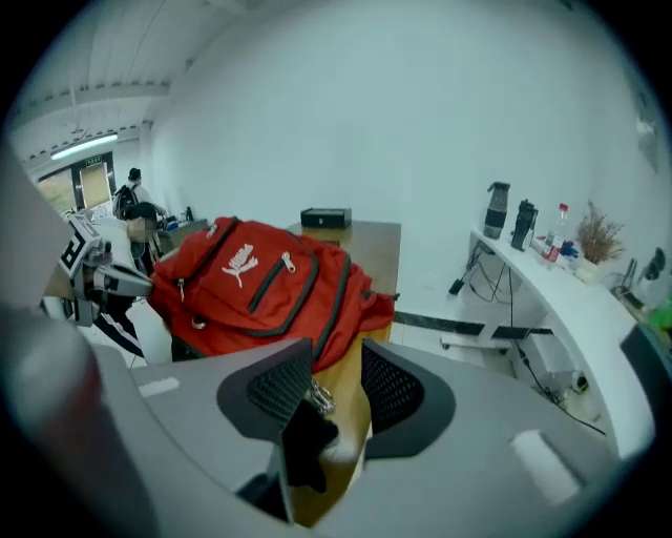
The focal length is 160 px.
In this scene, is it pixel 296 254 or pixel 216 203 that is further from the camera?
pixel 216 203

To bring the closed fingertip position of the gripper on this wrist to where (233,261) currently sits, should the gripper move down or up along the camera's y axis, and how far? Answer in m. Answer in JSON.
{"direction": "up", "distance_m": 0.063}

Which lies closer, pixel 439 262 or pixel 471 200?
pixel 471 200

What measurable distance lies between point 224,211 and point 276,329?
1.599 meters

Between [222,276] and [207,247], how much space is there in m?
0.090

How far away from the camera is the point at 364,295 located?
253 mm

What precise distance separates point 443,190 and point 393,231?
0.349 metres

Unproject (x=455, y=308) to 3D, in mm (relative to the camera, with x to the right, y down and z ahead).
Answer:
(783, 278, 892)

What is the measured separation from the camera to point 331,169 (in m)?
0.818

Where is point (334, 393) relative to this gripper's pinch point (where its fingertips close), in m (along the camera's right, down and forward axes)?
(0.004, 0.101, 0.056)

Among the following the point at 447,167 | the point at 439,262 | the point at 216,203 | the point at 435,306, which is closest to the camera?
the point at 447,167

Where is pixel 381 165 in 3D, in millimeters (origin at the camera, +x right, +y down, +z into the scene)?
(230, -517, 718)

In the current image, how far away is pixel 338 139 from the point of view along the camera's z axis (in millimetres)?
725

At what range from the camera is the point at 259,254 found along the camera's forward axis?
29.3 centimetres

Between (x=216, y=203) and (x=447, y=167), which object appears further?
(x=216, y=203)

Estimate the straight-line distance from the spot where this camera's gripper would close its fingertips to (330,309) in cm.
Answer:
15.8

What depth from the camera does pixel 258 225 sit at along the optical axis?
0.334m

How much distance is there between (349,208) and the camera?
0.804 m

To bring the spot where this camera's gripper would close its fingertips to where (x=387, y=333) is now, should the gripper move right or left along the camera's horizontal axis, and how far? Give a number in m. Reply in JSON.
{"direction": "right", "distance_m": 0.089}

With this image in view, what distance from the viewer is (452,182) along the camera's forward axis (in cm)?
62.4

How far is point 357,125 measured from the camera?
659 millimetres

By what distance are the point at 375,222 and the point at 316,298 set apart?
67.7 centimetres

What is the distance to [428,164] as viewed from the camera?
0.632 metres

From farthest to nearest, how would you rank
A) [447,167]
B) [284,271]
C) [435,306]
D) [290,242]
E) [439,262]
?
1. [435,306]
2. [439,262]
3. [447,167]
4. [290,242]
5. [284,271]

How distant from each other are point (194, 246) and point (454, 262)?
1.098m

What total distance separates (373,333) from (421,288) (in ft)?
2.771

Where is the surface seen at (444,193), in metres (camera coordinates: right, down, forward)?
(0.538, -0.362, 0.663)
